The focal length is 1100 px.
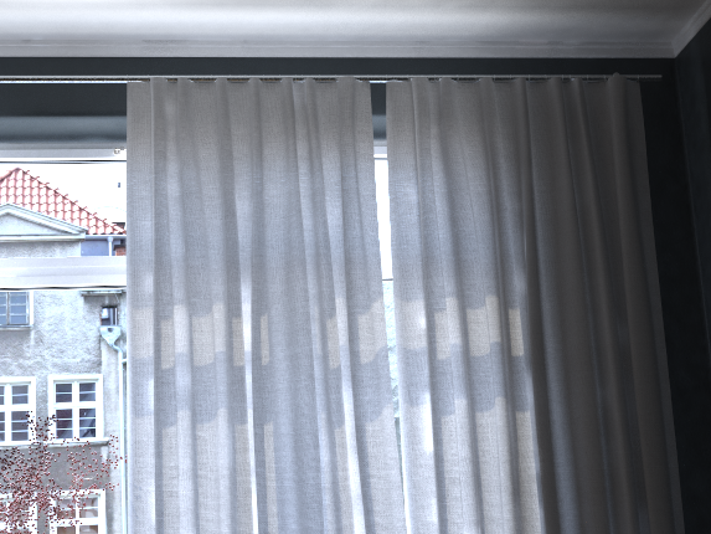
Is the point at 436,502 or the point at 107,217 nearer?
the point at 436,502

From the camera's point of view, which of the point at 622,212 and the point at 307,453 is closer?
the point at 307,453

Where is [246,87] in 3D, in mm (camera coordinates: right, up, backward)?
(-377, 617, -3859)

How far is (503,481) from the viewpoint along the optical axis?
3.61m

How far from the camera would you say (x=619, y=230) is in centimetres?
387

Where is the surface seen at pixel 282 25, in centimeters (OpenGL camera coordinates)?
(-26, 85, -398)

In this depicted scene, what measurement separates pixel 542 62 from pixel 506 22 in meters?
0.25

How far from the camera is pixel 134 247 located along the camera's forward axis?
144 inches

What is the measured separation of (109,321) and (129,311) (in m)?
0.40

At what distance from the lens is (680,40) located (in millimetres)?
4211

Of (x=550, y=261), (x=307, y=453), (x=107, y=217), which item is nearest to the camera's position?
(x=307, y=453)

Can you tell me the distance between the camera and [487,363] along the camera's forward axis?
144 inches

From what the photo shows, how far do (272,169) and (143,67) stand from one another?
2.15ft

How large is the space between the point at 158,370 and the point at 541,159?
5.01 ft

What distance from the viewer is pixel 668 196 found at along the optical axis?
13.5 feet

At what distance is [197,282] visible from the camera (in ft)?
11.9

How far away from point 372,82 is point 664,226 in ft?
3.95

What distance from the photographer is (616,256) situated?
3870mm

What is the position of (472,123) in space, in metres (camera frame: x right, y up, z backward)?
(0.41, 0.50, -3.93)

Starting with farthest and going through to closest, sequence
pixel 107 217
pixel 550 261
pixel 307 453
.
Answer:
pixel 107 217, pixel 550 261, pixel 307 453

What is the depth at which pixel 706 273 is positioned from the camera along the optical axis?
401cm

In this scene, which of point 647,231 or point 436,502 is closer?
point 436,502

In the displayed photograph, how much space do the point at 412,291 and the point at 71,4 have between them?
1490 millimetres
